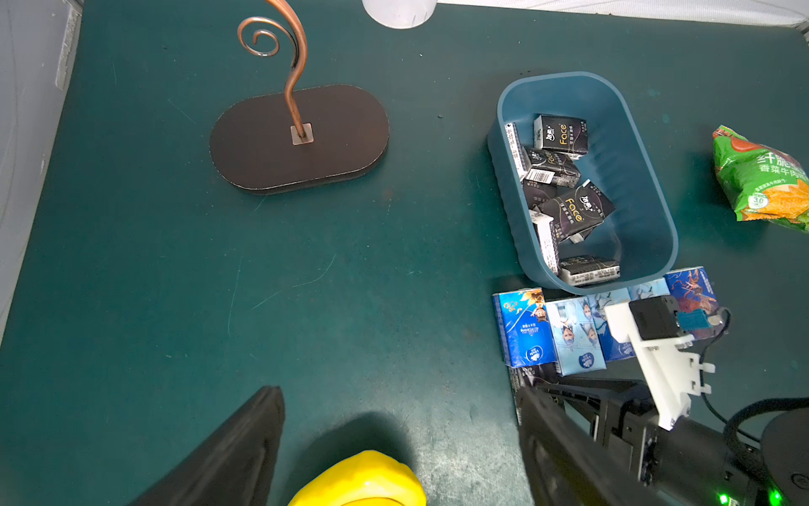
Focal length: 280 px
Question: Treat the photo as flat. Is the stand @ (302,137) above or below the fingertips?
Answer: The stand @ (302,137) appears above the fingertips in the photo.

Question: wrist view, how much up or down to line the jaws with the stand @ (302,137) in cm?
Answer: Move 4.2 cm up.

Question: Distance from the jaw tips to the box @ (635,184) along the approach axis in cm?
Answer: 25.5 cm.

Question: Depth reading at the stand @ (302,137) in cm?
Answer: Roughly 34.4 cm from the viewpoint.

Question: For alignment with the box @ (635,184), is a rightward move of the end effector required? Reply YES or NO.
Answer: YES

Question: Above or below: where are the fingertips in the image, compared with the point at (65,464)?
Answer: In the image, the fingertips are above the point at (65,464).

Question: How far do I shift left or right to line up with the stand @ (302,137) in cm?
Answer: 11.9 cm left to line up with the stand @ (302,137).

